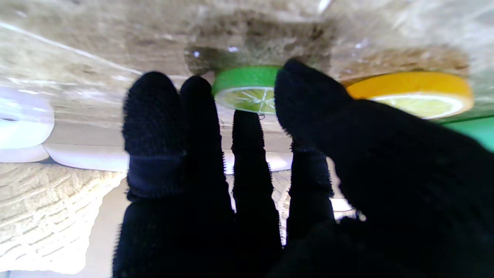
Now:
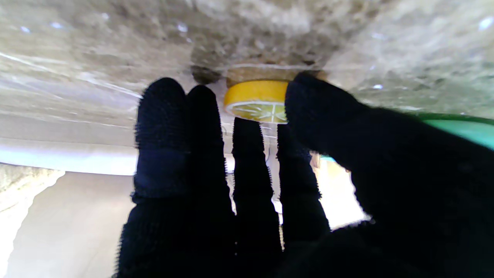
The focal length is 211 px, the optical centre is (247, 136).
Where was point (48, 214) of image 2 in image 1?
[116, 213]
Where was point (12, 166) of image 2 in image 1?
[82, 170]
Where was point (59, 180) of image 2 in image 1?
[122, 182]
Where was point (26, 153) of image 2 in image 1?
[93, 158]
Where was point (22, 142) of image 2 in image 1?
[90, 148]
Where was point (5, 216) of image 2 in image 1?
[81, 214]
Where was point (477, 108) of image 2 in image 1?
out of view
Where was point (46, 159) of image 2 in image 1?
[110, 162]
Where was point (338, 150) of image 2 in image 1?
on the gripper
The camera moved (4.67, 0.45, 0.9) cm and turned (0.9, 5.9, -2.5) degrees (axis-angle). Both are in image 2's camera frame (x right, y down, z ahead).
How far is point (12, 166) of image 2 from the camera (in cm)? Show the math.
In image 1: (82, 170)
Lens distortion: too large to triangulate
Depth ≈ 35.4 cm
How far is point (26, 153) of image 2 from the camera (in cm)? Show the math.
In image 1: (93, 158)
Lens distortion: too large to triangulate
Depth ≈ 35.5 cm
